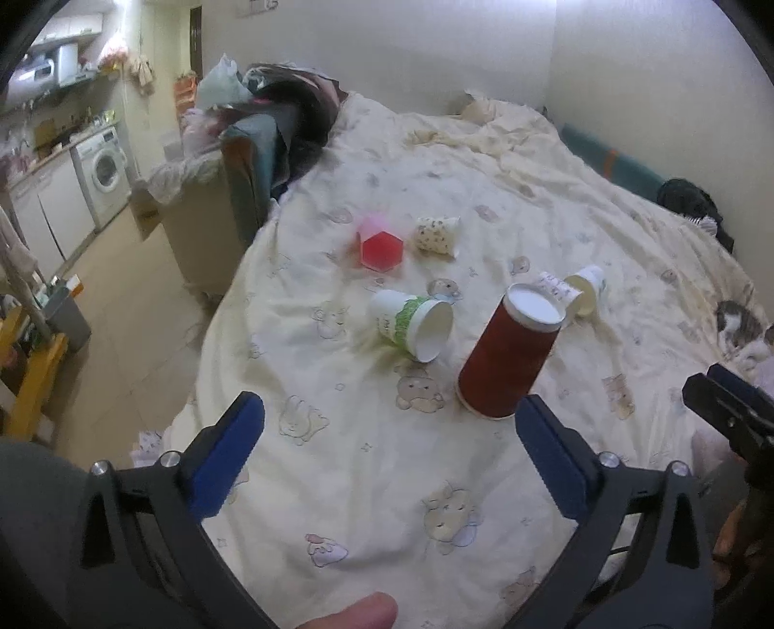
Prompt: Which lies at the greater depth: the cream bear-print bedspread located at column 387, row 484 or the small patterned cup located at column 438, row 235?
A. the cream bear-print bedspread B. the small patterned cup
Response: B

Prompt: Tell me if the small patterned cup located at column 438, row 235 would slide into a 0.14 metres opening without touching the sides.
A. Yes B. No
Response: A

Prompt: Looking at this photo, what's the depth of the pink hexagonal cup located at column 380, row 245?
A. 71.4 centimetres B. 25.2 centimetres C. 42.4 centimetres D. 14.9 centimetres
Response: C

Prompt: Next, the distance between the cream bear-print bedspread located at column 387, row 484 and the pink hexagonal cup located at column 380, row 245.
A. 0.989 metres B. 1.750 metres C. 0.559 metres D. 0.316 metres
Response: D

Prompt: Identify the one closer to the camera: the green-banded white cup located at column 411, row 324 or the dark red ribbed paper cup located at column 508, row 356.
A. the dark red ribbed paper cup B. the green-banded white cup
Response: A

